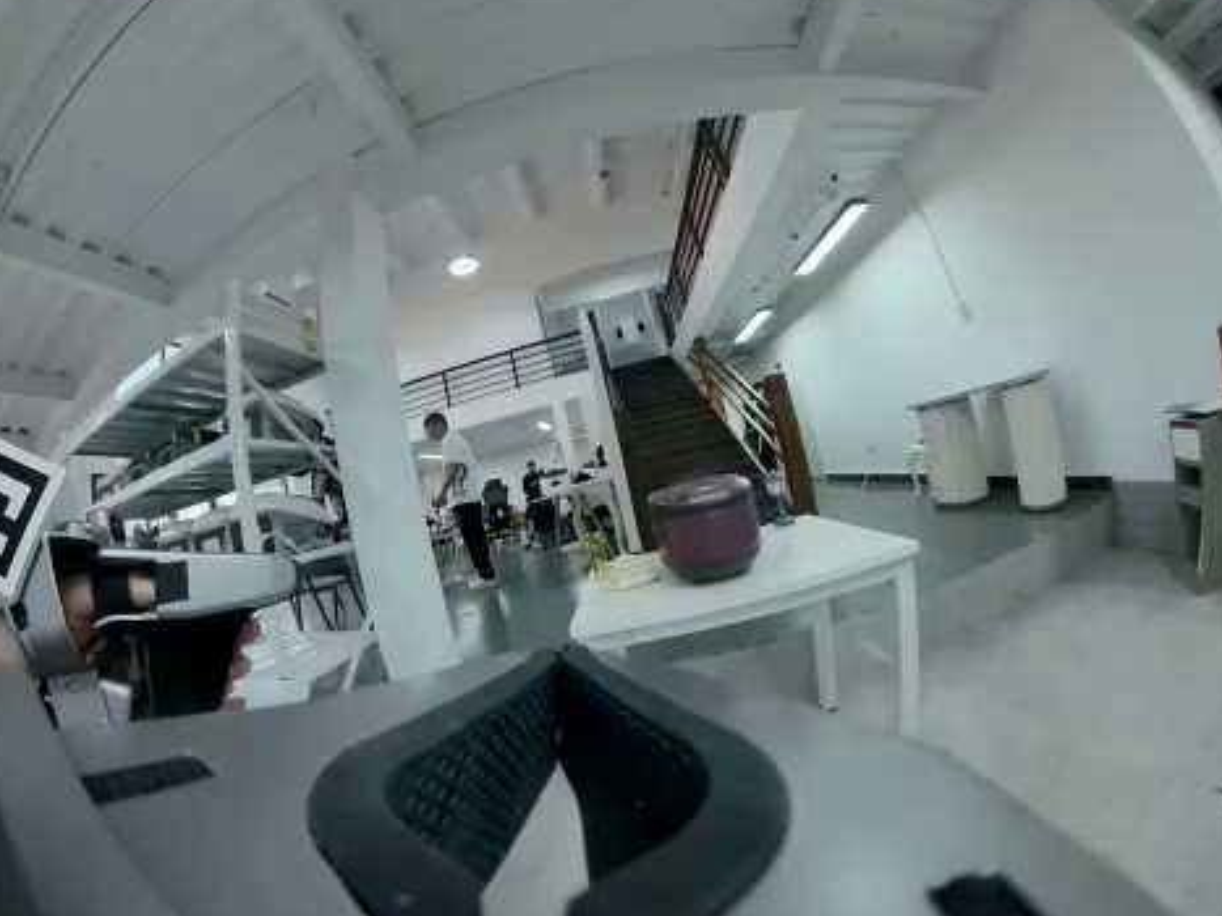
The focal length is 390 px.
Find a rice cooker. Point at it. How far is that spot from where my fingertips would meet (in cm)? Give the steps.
Where the fingertips would meet: pixel (542, 641), depth ≈ 10.7 cm
Rice cooker: pixel (705, 527), depth ≈ 83.8 cm
Ahead = object depth - fingertip depth = 83.8 - 10.7 = 73.1 cm
Right of the fingertips ≈ 31.2 cm
Down from the fingertips ≈ 10.4 cm
Distance = sqrt(ahead^2 + right^2 + down^2) = sqrt(73.1^2 + 31.2^2 + 10.4^2) = 80.2 cm
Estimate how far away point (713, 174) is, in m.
3.179
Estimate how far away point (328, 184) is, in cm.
159.4
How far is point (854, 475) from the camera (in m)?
4.128
